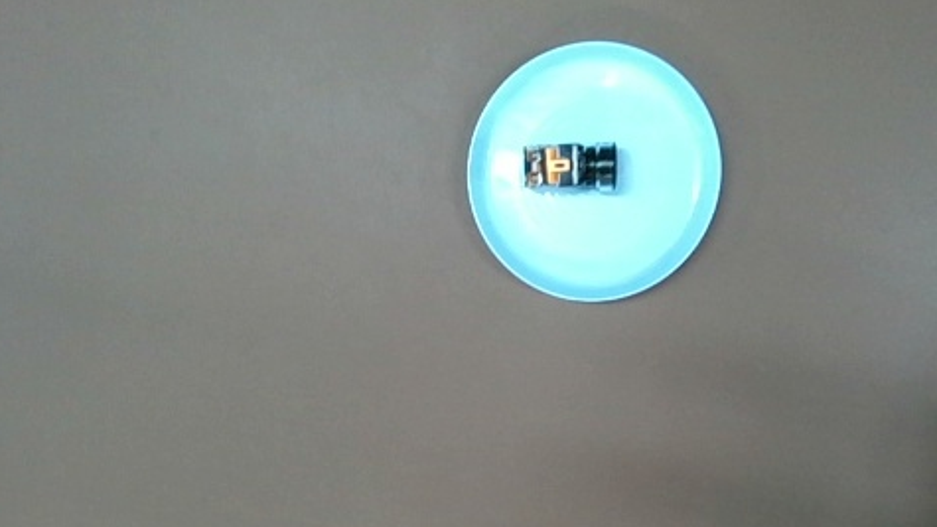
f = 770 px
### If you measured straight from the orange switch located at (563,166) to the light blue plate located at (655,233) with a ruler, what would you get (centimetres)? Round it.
9 cm or so.

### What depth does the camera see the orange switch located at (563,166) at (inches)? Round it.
Somewhere near 21 in.

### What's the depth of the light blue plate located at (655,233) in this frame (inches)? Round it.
Close to 23 in.

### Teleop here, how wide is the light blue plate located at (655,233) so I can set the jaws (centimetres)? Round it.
About 19 cm.

